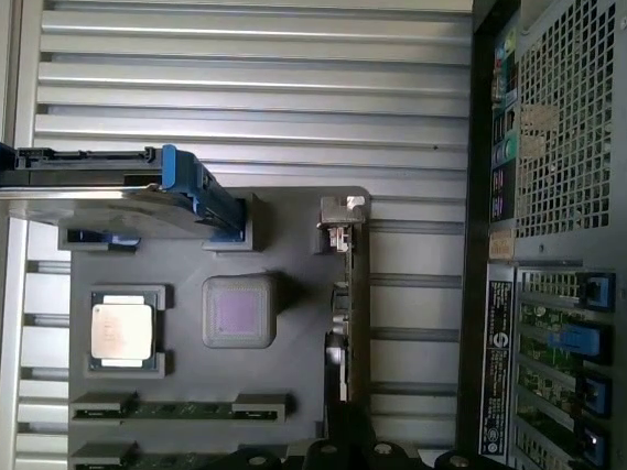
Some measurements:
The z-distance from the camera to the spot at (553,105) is 8.8in.
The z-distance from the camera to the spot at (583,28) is 7.9in.
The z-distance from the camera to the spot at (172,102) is 13.1in.
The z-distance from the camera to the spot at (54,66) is 13.2in.
